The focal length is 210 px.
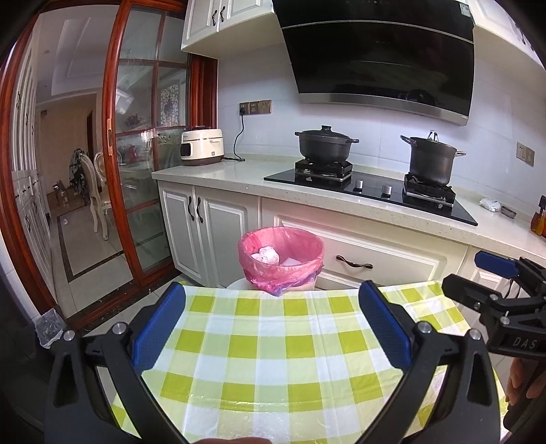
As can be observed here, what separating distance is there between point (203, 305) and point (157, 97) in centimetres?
137.9

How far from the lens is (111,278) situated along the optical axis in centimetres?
134.4

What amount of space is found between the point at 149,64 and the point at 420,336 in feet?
5.452

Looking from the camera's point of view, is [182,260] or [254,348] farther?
[182,260]

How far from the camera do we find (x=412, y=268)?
1.804 ft

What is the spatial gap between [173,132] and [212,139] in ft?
1.326

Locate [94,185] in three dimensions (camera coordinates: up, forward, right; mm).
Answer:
(439, 1684, -1961)

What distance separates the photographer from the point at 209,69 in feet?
4.095

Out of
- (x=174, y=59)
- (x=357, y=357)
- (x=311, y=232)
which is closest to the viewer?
(x=357, y=357)

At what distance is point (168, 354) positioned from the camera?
329mm

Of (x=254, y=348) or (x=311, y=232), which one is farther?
(x=311, y=232)

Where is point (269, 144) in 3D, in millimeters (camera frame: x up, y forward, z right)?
(523, 1299, -15)

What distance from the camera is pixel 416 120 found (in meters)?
0.797

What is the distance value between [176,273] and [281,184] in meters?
1.224

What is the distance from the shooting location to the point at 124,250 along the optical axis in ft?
3.745

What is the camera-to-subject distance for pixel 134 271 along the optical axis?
1.219 metres

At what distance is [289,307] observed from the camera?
1.550ft

